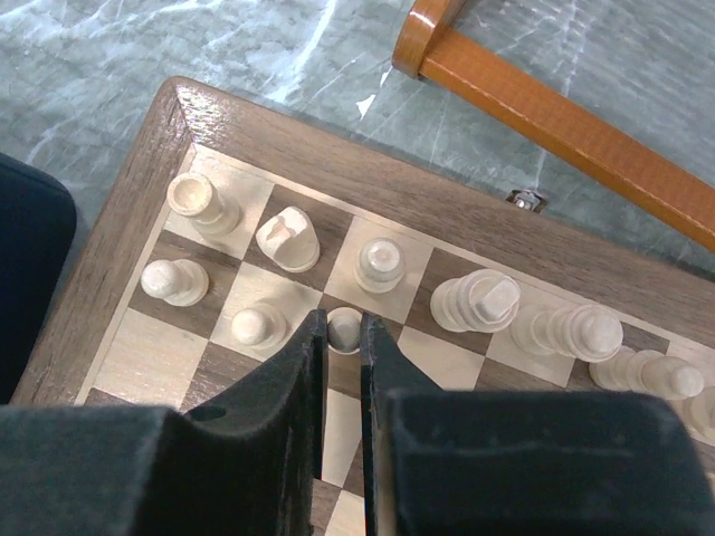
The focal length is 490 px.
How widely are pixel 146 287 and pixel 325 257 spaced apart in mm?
59

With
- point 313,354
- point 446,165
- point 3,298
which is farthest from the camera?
point 446,165

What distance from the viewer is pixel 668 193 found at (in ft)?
0.579

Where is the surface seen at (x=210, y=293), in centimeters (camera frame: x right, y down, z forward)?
(-5.1, 0.9, 17.1)

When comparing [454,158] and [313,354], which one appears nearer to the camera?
[313,354]

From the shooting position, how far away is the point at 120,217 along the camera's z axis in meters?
0.173

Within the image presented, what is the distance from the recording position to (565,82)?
0.206 metres

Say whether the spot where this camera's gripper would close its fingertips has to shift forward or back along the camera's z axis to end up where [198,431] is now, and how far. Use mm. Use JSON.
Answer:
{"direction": "back", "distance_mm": 107}

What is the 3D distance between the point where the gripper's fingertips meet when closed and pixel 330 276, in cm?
2.8

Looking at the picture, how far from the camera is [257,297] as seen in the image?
171 millimetres

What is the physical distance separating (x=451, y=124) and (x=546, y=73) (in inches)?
1.89

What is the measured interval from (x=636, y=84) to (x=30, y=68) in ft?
0.848

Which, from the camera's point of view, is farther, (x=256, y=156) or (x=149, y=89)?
(x=149, y=89)

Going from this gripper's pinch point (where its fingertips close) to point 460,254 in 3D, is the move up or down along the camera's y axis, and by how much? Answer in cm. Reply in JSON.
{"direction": "up", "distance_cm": 2.3}

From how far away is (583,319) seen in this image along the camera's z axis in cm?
12.6

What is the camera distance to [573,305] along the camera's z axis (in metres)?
0.172

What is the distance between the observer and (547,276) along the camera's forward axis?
17.3 centimetres

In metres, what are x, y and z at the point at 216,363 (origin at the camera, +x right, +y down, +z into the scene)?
(-0.049, 0.033, 0.168)

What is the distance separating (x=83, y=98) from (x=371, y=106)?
12.1 cm

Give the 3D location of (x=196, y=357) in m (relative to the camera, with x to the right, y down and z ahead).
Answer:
(-0.056, 0.031, 0.168)

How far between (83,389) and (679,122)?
0.259 m

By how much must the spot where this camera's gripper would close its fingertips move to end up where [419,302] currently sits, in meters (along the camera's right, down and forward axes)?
(0.025, -0.006, 0.022)

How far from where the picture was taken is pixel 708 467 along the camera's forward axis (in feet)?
0.548

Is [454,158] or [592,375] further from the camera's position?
[454,158]

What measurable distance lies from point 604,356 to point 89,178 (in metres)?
0.199

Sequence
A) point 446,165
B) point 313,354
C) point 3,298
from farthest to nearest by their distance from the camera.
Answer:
point 446,165 > point 3,298 > point 313,354

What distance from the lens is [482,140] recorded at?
20.3 cm
